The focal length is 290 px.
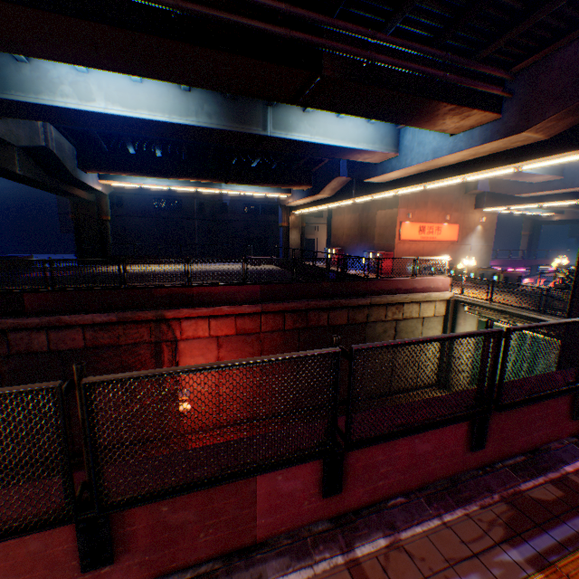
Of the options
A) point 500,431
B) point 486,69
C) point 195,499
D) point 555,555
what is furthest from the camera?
point 486,69

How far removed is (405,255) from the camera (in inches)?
1034

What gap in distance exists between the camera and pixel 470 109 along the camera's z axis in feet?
33.0

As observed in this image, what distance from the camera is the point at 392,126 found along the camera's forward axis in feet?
49.5

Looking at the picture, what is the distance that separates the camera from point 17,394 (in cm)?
205

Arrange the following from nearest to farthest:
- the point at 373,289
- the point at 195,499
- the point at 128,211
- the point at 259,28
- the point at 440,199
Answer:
the point at 195,499 → the point at 259,28 → the point at 373,289 → the point at 440,199 → the point at 128,211

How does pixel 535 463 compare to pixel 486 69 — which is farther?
pixel 486 69

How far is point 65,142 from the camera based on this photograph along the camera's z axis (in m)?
18.0

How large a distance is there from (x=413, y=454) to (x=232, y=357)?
11.0 metres

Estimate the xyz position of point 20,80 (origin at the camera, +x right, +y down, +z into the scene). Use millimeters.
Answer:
(-9311, -7214, 10016)

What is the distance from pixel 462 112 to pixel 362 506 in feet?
40.5

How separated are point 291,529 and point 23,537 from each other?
2507mm

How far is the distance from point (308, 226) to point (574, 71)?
41.4 metres

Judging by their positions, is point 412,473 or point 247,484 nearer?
point 247,484

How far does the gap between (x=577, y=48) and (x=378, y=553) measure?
43.9ft

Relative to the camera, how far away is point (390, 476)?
3.71m

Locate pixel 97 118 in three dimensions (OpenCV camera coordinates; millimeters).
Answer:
(-7590, -6769, 11430)

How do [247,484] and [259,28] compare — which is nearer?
[247,484]

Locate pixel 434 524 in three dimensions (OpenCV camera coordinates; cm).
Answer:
(174, 281, 347)

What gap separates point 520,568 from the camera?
3016 millimetres

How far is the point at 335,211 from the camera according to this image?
35.4 metres

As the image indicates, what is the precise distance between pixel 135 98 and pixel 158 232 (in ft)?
107

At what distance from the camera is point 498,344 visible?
367 centimetres
